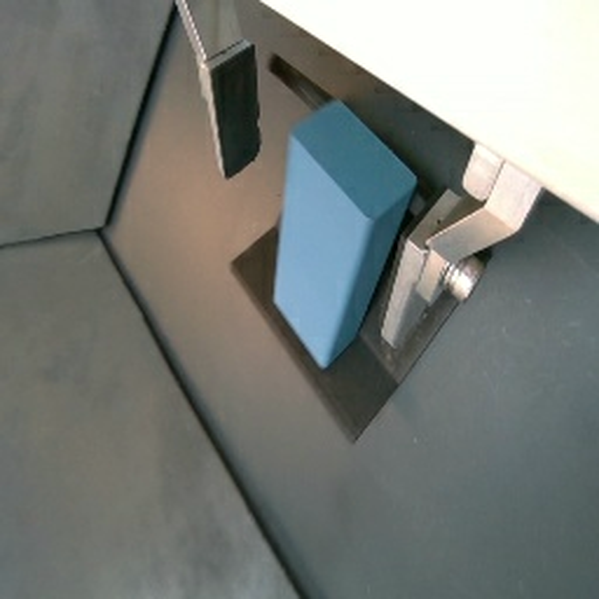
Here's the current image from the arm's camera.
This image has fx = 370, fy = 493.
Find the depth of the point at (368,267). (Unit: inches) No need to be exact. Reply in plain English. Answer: Somewhere near 7 inches.
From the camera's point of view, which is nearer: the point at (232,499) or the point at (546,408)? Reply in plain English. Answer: Going with the point at (546,408).
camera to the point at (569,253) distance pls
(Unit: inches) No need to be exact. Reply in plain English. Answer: Around 7 inches.
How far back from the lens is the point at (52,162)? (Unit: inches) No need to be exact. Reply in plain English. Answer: 14 inches, roughly.
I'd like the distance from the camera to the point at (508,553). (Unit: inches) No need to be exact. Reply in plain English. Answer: Its depth is about 8 inches.
